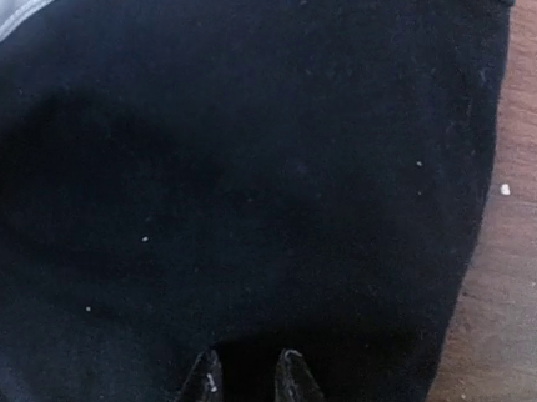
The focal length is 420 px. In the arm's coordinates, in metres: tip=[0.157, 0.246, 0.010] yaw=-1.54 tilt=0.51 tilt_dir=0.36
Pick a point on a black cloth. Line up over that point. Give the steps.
Black cloth: at (226, 151)
Going straight down, the gripper lands at: (248, 369)
Offset right in the image: about -0.004 m
Offset up in the image: about 0.053 m
Image right, in the arm's axes = (cos(yaw), sin(yaw)) = (cos(-1.54), sin(-1.54)) = (0.031, -1.000)
Image up, in the arm's axes = (-sin(yaw), cos(yaw)) = (1.000, 0.031)
Move = offset right * image right + offset up * image up = -0.004 * (0.031, -1.000) + 0.053 * (1.000, 0.031) = (0.053, 0.006) m
Target = tip + move = (0.157, 0.246) + (0.053, 0.006) = (0.210, 0.252) m
Distance to move = sqrt(0.053^2 + 0.006^2) = 0.053 m
Lined up before moving (within 0.02 m)? 0.053 >= 0.02, so no
